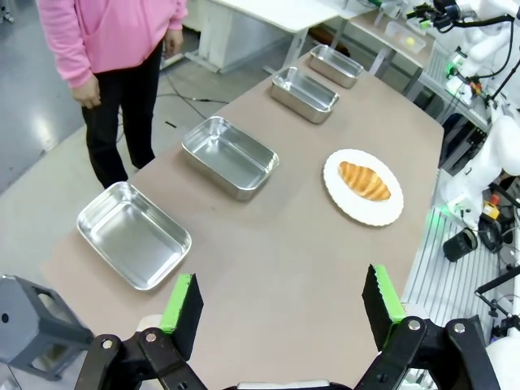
Moving the croissant which way, right or left, would make it less off-centre in the picture?
left
With the camera turning rightward, would whatever is at the centre of the current view leave the shot later or earlier than the croissant?
earlier
